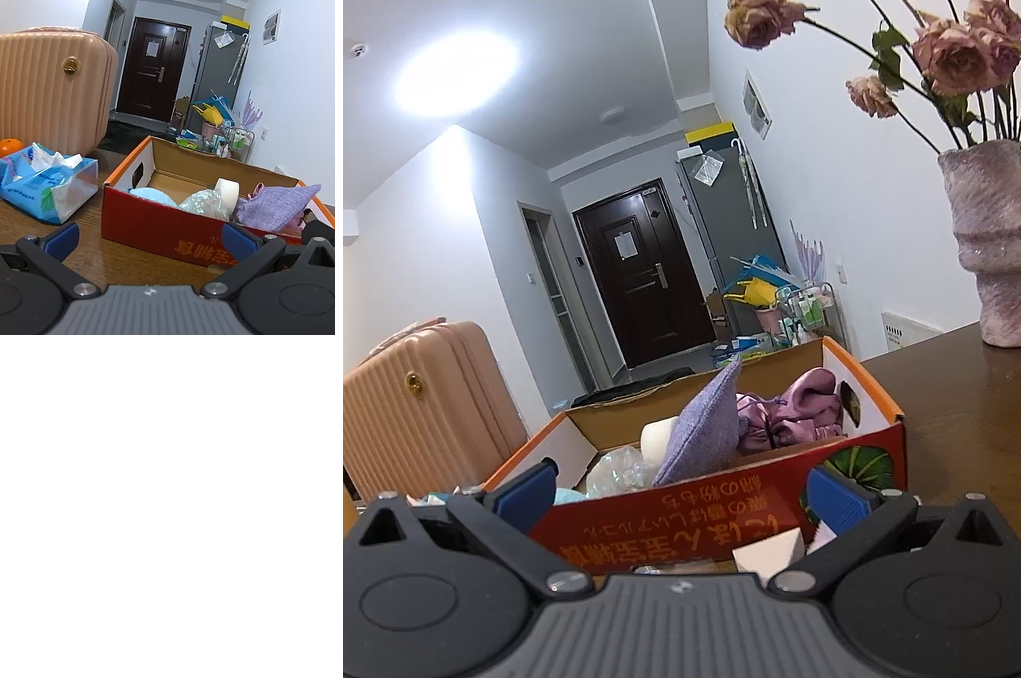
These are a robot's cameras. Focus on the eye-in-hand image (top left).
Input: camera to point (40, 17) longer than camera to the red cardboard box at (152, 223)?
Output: yep
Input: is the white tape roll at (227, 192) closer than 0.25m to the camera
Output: nope
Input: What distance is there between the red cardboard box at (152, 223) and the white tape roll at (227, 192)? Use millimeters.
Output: 139mm
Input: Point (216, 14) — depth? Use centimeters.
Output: 359.4cm
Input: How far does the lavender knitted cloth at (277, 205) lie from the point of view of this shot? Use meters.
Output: 0.236m
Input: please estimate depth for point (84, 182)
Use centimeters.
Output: 28.9cm
